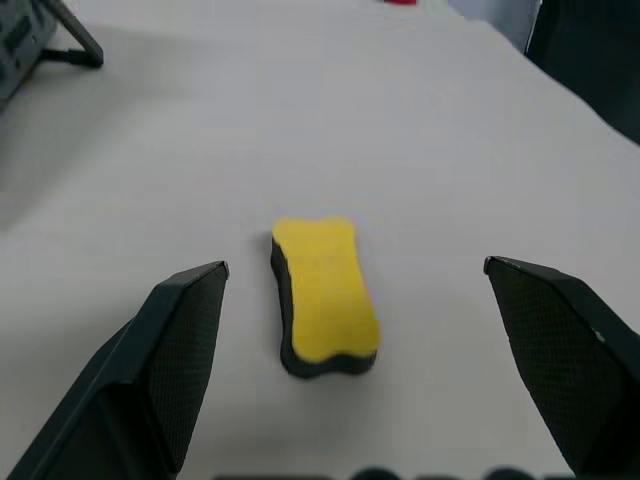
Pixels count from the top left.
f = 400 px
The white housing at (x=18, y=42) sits 21.8 cm from the camera.
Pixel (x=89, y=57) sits 25.5 cm from the camera.
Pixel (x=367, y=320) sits 15.0 cm from the camera.
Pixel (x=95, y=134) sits 21.4 cm from the camera.
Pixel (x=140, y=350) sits 6.2 cm from the camera.
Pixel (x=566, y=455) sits 7.2 cm from the camera.
